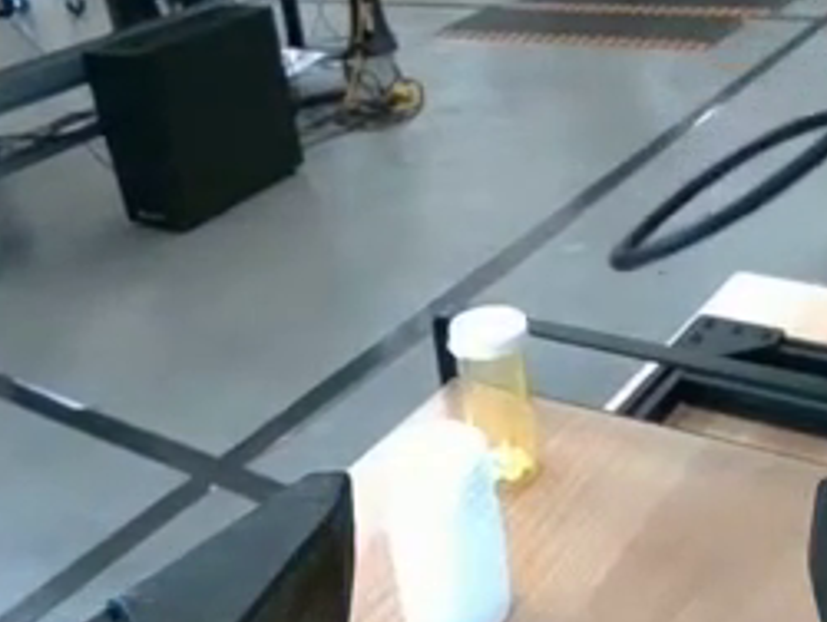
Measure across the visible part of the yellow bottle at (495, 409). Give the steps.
True span: about 6.2 cm
Edge pixels: (487, 309), (501, 481)
Span in the image = sqrt((501 - 487)^2 + (481 - 309)^2) = 173 px
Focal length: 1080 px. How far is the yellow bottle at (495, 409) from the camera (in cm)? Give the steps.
Depth = focal length * true span / span in the image = 1080 * 6.2 / 173 = 38.7 cm
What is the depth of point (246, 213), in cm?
328.9
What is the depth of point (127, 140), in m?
3.141
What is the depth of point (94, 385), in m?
2.474
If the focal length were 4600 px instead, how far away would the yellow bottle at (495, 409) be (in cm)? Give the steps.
Depth = focal length * true span / span in the image = 4600 * 6.2 / 173 = 164.9 cm
